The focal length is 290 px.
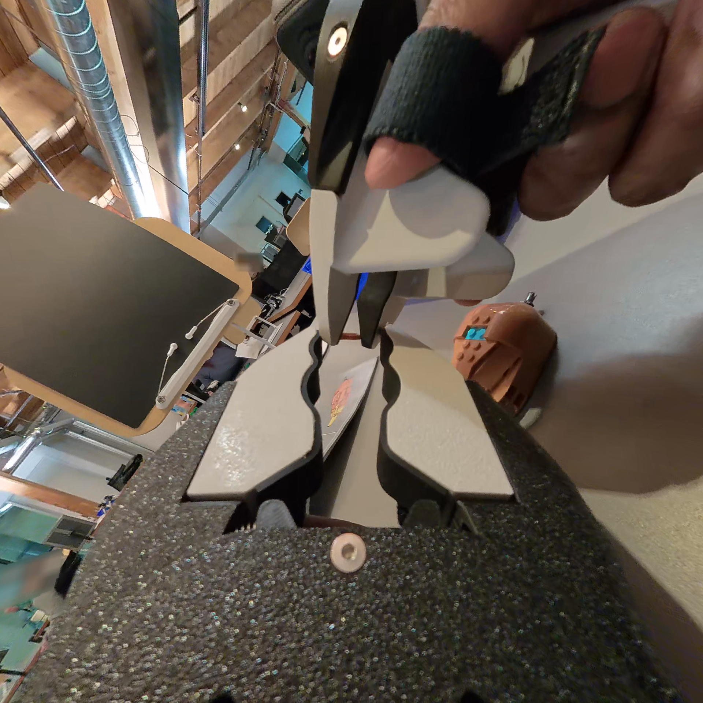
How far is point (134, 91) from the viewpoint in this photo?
284.2cm

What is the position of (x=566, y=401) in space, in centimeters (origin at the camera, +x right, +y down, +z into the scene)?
(10.4, 2.4, 14.3)

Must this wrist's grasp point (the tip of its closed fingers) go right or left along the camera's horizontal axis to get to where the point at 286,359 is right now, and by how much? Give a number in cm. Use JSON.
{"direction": "left", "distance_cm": 2.2}

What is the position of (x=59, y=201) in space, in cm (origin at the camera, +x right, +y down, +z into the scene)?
(-52.3, -26.8, 52.8)

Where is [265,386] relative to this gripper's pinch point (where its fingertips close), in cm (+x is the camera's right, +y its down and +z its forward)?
(-2.6, 2.0, -5.2)

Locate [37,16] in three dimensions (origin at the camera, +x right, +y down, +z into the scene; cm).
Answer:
(-246.3, -262.4, 231.2)

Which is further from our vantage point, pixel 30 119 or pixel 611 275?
pixel 30 119

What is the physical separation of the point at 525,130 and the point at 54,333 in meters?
0.634

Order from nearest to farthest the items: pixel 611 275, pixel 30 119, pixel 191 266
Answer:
1. pixel 611 275
2. pixel 191 266
3. pixel 30 119

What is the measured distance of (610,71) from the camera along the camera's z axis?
0.071 meters

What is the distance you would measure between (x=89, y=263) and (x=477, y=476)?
0.655 m

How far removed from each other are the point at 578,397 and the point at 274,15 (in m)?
0.232

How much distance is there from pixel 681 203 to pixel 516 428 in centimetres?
17.6

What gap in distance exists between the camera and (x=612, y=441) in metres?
0.120

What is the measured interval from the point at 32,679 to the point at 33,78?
14.271 ft

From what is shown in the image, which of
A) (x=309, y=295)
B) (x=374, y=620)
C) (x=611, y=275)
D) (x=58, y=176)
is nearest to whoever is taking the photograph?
(x=374, y=620)

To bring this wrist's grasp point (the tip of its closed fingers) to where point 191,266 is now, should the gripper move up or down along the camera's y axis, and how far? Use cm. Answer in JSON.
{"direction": "up", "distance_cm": 14.0}

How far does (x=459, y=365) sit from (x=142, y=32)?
3.658 meters

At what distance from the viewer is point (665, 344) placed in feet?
0.408

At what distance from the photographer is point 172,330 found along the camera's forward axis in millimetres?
494

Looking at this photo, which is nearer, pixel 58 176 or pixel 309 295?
pixel 309 295

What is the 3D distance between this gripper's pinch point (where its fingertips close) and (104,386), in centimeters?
49.5

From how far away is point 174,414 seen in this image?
186.35 inches

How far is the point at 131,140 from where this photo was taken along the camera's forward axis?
10.611 feet

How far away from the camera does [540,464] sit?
6.9 centimetres

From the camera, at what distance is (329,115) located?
88 millimetres

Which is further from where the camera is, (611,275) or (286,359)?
(611,275)
